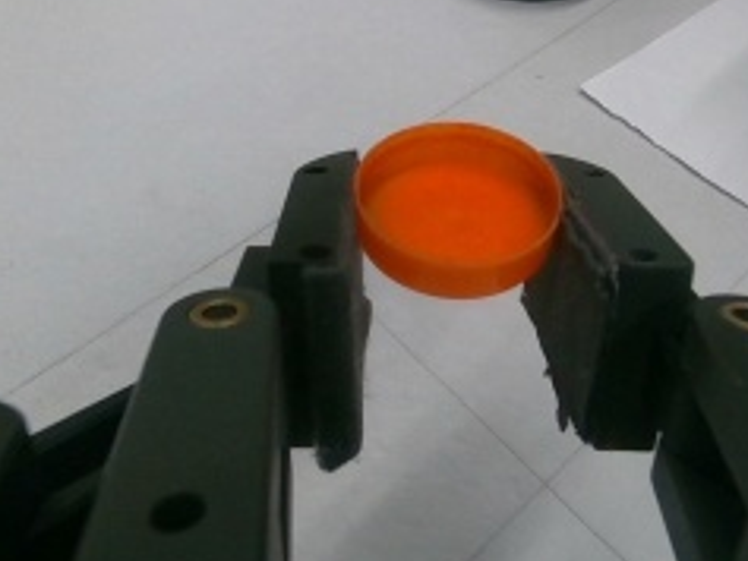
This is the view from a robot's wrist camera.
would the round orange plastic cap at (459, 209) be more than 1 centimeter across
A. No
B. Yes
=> B
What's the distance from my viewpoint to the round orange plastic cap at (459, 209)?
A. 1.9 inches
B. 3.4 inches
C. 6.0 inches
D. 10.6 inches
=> B
